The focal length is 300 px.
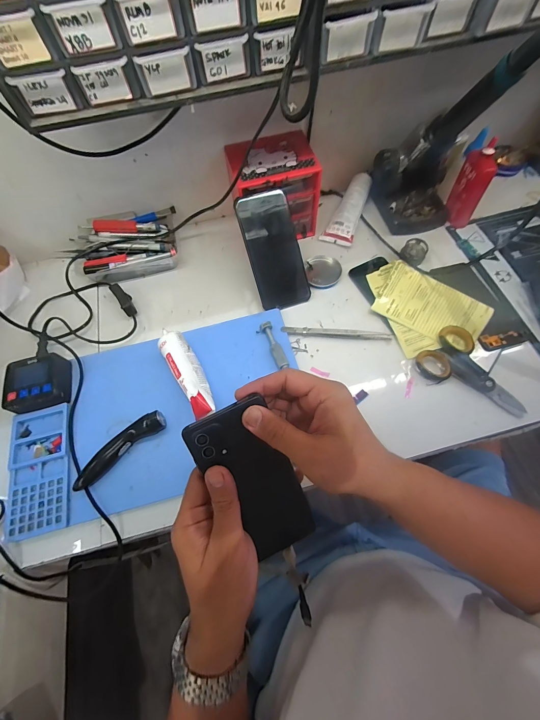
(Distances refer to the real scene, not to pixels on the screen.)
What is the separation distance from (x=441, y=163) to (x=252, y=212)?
0.330 m

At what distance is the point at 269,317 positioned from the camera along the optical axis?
1.490 feet

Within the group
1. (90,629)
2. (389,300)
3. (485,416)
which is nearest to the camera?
(485,416)

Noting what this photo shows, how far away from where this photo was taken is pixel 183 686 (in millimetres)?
239

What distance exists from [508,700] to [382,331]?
1.181 ft

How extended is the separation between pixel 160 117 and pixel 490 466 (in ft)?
2.516

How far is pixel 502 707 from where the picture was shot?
0.666 ft

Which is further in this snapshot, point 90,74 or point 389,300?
point 389,300

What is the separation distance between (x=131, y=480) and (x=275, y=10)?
49.6 centimetres

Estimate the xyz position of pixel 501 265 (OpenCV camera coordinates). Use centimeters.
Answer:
(37.1, -15.2, 48.6)

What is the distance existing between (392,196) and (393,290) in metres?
0.218

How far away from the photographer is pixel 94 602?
50.8 centimetres

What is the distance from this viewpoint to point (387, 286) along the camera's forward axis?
450 mm

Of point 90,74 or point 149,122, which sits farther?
point 149,122

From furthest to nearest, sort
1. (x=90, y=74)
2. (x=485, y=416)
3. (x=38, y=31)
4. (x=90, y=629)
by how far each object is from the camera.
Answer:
(x=90, y=629), (x=485, y=416), (x=90, y=74), (x=38, y=31)

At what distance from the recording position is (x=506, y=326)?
443 mm

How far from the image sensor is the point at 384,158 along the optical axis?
1.574 ft

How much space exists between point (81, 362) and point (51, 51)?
32.4cm

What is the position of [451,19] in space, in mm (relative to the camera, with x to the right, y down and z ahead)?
(185, -347, 309)

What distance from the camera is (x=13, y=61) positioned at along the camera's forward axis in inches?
10.11

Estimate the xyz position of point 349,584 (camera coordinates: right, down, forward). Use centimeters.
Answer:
(9.2, 26.1, 35.2)

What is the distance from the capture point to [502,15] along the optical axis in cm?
30.4

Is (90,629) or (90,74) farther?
(90,629)
